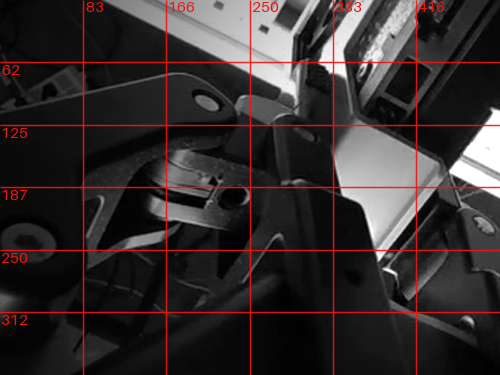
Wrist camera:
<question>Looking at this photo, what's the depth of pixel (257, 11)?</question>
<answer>45.8 centimeters.</answer>
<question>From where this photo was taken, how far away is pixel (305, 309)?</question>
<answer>7.6 centimeters.</answer>
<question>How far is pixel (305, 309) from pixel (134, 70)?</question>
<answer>139.3 centimeters.</answer>
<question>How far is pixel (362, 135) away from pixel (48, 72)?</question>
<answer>143.5 centimeters.</answer>
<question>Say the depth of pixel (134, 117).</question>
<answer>9.8 centimeters.</answer>
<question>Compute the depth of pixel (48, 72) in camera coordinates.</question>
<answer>144.2 centimeters.</answer>
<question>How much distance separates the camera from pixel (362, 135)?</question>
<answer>12.2 centimeters.</answer>
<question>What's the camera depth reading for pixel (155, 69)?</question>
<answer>140.1 centimeters.</answer>
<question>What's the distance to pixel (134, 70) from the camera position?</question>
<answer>141.1 centimeters.</answer>
